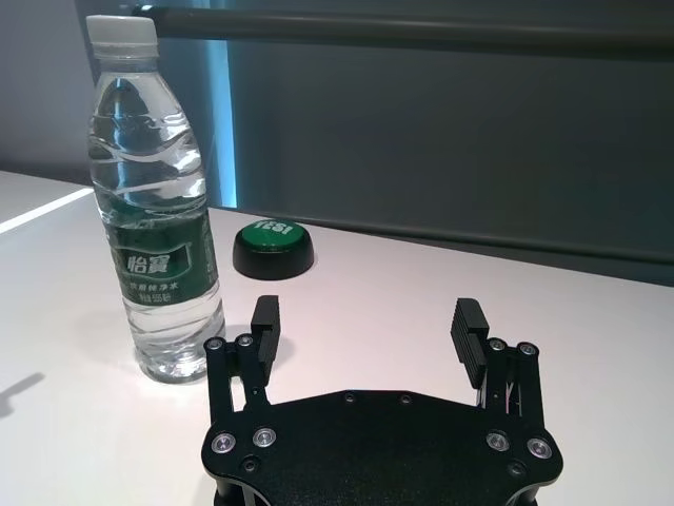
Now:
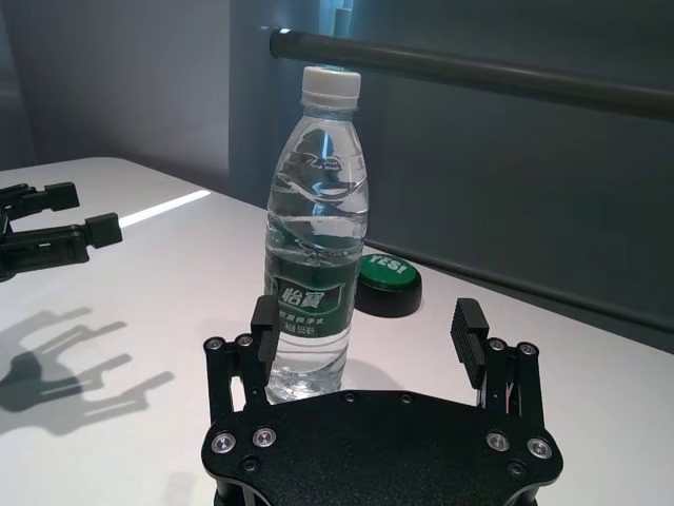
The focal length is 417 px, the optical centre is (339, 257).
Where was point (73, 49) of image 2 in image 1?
out of view
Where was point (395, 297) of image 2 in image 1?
[283, 258]
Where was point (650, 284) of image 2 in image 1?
[546, 214]
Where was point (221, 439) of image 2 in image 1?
on the gripper
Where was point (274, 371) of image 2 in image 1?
[145, 348]
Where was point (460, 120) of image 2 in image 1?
[351, 83]
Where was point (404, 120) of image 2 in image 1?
[297, 90]
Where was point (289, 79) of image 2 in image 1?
[165, 60]
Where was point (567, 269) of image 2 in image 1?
[473, 213]
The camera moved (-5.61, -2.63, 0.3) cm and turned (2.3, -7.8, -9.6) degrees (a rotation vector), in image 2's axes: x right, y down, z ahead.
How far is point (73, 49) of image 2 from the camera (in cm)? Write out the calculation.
Same point in image 1: out of view, so can't triangulate
Depth by eye ~ 73.2 cm
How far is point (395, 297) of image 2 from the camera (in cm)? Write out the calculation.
Same point in image 1: (283, 258)
Lens distortion: small
Corrected for the turn = (283, 258) rotated by (-2.3, 7.8, 9.6) degrees = (339, 270)
Parallax in x = 339 - 395 = -56 px
Pixels from centre = 339 - 339 = 0 px
Depth = (focal length * move right - pixels from centre * move ahead) / parallax = (417 * (-5.61) - 0 * 0.3) / (-56) = (-2339.37 - 0) / (-56) = -2339.37 / (-56) = 41.8 cm
